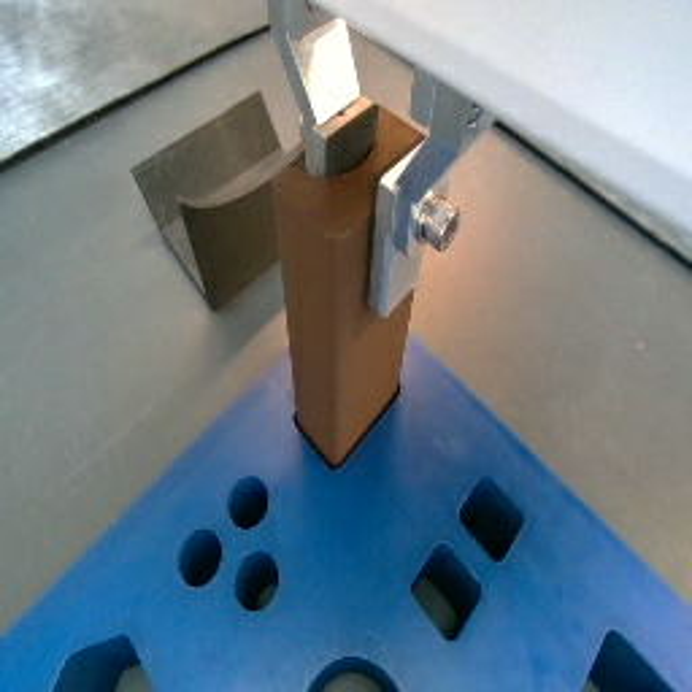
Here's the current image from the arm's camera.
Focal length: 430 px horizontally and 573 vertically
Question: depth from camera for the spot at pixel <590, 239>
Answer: 33.3 centimeters.

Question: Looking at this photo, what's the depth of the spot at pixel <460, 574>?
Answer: 18.8 centimeters.

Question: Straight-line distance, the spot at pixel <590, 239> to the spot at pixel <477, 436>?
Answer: 20.6 centimeters.

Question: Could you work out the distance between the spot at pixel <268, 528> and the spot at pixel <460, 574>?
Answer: 8.8 centimeters.

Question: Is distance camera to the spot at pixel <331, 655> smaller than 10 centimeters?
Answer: No.

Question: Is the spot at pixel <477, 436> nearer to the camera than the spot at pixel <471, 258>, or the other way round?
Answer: The spot at pixel <477, 436>.

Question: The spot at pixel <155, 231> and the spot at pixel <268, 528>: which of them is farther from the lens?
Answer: The spot at pixel <155, 231>.

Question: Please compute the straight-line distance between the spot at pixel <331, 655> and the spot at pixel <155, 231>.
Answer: 28.2 centimeters.

